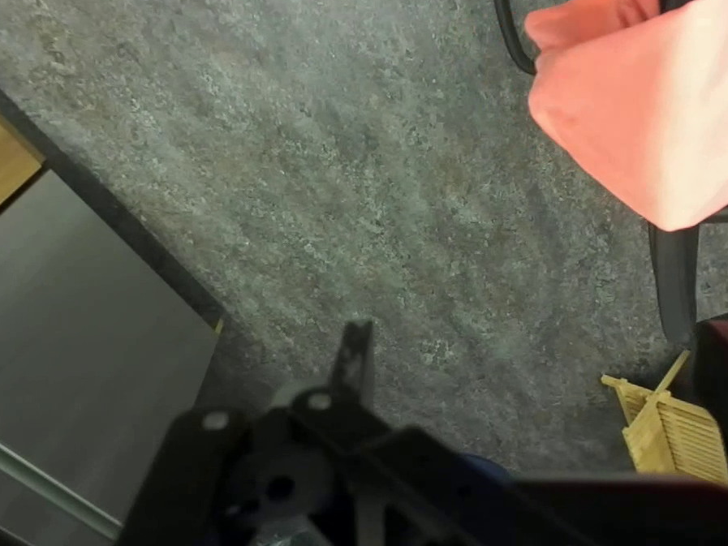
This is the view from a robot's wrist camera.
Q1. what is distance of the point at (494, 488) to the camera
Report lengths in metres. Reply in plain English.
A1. The camera is separated from the point at (494, 488) by 0.08 metres.

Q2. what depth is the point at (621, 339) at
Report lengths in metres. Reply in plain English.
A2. Seen from the camera, the point at (621, 339) lies at a depth of 1.84 metres.

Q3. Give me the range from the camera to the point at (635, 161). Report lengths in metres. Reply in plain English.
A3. The range from the camera to the point at (635, 161) is 0.43 metres.

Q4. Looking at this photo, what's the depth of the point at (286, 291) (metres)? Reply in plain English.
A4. The distance from the camera to the point at (286, 291) is 1.82 metres.

